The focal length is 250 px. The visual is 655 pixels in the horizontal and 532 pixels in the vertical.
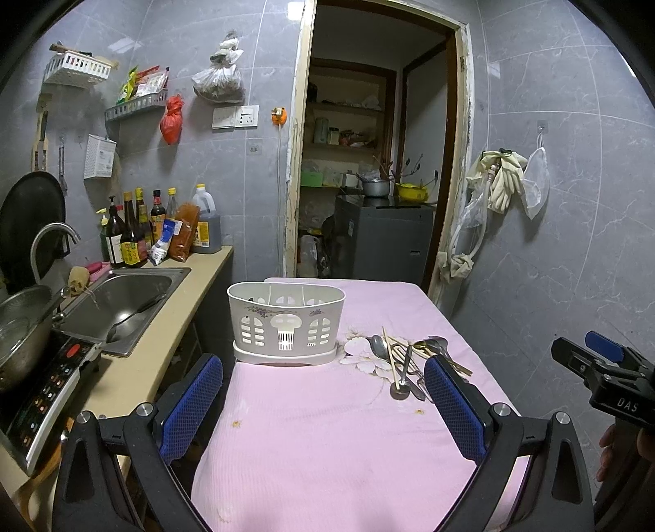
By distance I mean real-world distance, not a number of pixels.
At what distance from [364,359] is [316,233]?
5.787 feet

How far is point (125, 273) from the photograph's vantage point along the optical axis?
665mm

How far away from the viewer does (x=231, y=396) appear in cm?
34.5

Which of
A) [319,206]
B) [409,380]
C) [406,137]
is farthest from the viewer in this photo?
[319,206]

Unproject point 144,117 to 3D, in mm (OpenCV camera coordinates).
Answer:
(-704, -664, 637)

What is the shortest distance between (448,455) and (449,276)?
2.897 ft

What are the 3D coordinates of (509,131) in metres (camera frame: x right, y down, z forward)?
(0.758, -0.625, 0.666)

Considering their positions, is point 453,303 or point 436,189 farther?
point 436,189

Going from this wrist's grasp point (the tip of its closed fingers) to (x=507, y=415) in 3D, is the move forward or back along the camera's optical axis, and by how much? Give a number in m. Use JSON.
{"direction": "back", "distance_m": 0.072}

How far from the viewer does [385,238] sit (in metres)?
1.387

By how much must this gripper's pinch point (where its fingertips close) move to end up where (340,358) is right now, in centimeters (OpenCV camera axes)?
(3.2, 10.0, 32.1)

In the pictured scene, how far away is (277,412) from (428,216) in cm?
140.4

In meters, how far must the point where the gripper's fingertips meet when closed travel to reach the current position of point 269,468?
0.231

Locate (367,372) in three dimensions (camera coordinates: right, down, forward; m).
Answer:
(0.076, 0.151, 0.414)

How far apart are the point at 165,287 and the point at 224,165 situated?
1.566 ft

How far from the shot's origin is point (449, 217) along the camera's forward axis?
1016 millimetres

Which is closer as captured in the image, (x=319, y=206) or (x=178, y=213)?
(x=178, y=213)

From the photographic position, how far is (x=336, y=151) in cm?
201.2

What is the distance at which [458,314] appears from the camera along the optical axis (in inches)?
45.00

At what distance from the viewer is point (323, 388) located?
37.9cm

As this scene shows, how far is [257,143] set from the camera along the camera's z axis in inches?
30.81

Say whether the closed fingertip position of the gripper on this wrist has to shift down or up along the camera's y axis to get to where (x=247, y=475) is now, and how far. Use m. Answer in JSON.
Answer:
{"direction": "down", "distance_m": 0.194}

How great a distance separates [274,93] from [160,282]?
2.489ft

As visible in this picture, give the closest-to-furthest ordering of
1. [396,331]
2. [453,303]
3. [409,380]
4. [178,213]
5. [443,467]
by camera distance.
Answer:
[443,467] → [409,380] → [396,331] → [178,213] → [453,303]

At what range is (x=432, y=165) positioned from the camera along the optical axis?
138.0 cm

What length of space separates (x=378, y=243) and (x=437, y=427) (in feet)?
3.897

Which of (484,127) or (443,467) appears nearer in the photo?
(443,467)
